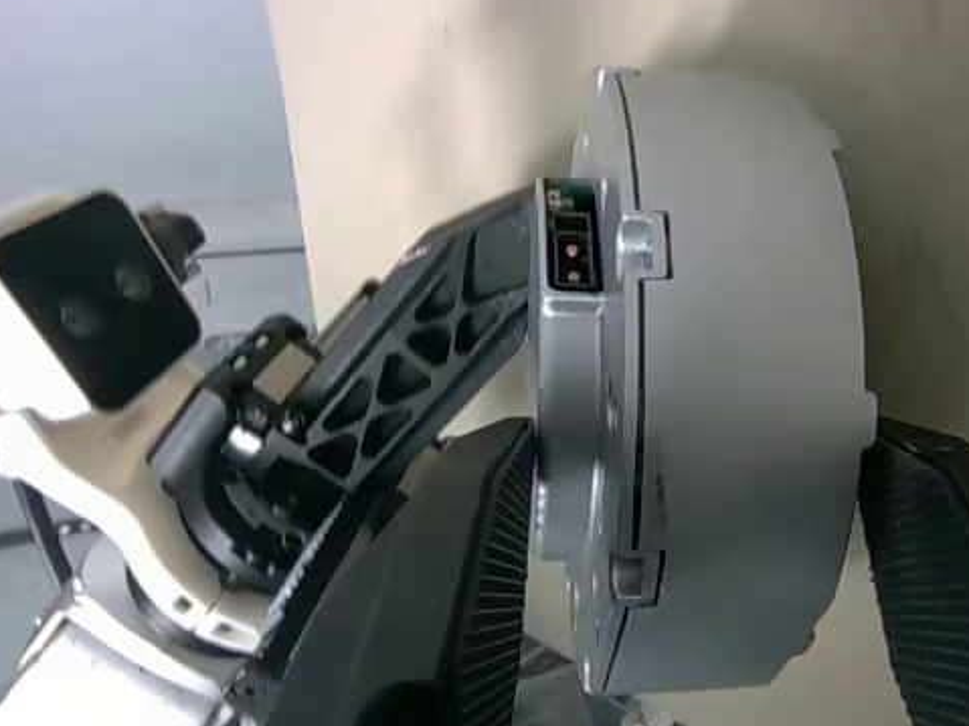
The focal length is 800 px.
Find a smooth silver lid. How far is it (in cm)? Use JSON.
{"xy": [759, 379], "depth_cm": 8.3}
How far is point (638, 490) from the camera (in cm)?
8.5
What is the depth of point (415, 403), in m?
0.158
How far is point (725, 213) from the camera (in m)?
0.089
